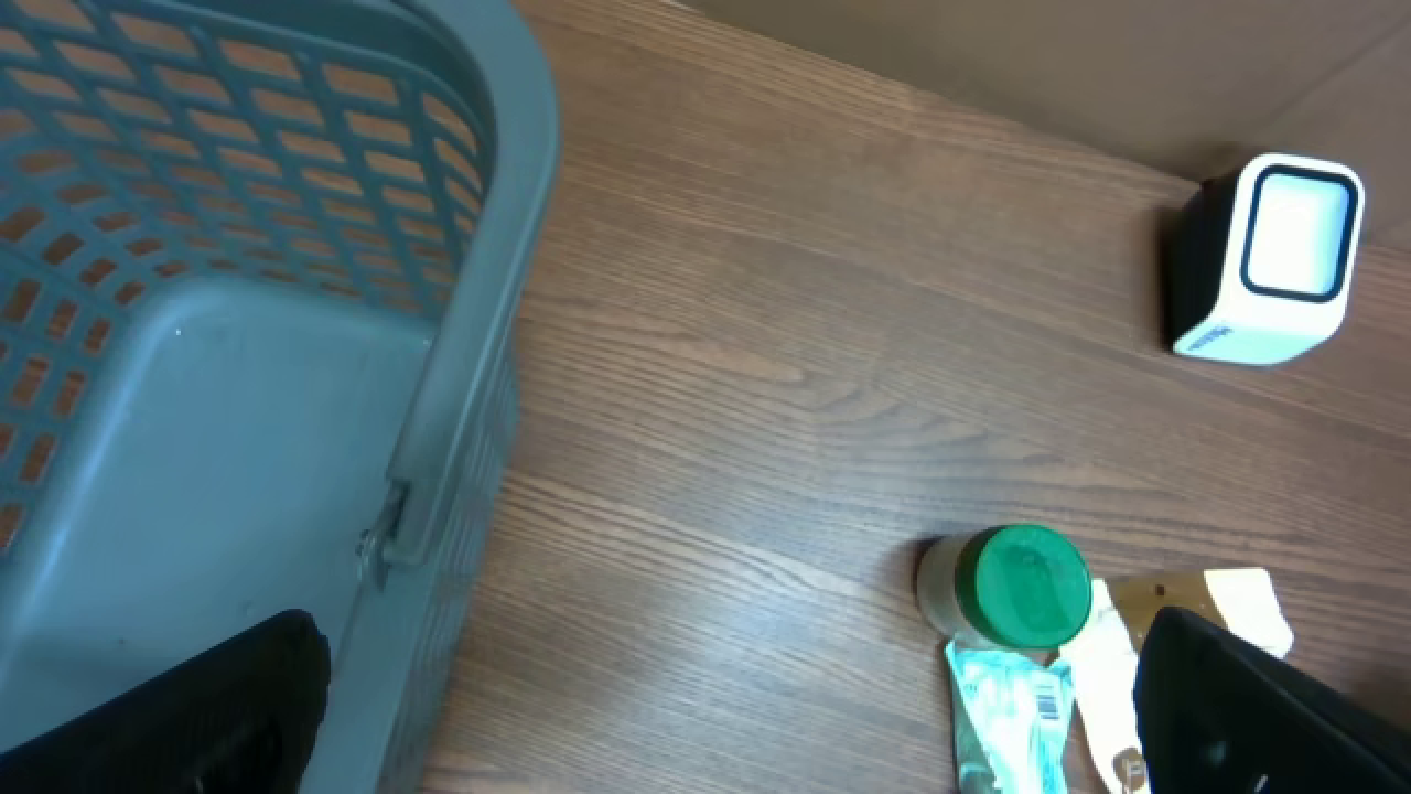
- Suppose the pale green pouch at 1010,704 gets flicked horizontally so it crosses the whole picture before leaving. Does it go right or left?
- left
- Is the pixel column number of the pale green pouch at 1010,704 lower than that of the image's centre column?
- no
